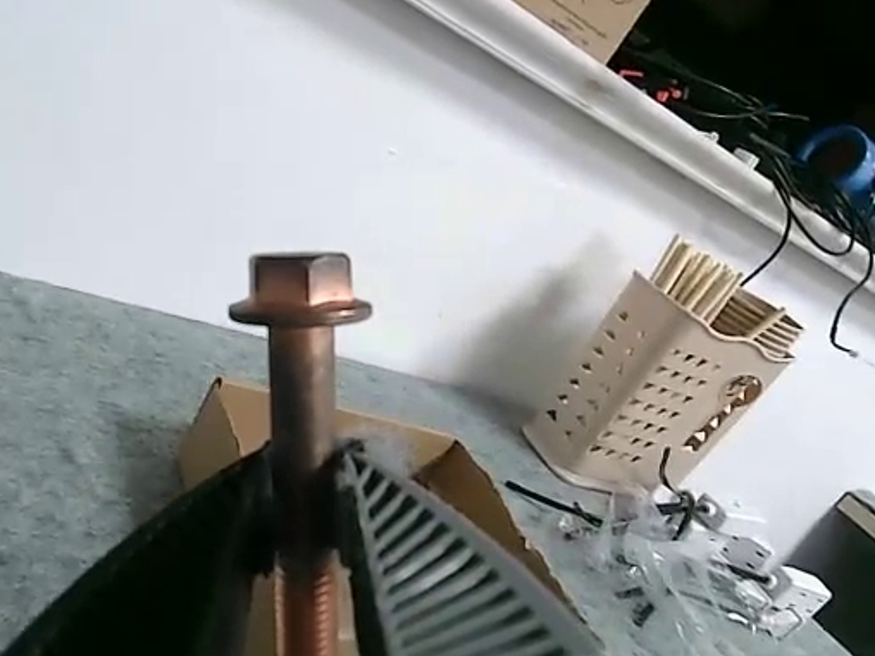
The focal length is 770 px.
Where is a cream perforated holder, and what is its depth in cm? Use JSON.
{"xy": [664, 383], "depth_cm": 57.1}
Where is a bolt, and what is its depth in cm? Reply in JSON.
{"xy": [302, 372], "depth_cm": 10.9}
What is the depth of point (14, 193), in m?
0.432
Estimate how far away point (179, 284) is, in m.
0.504
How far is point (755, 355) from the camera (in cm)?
58.6
